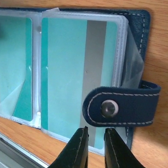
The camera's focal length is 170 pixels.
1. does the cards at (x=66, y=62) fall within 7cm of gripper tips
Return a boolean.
true
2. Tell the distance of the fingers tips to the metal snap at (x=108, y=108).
It's 0.024m.
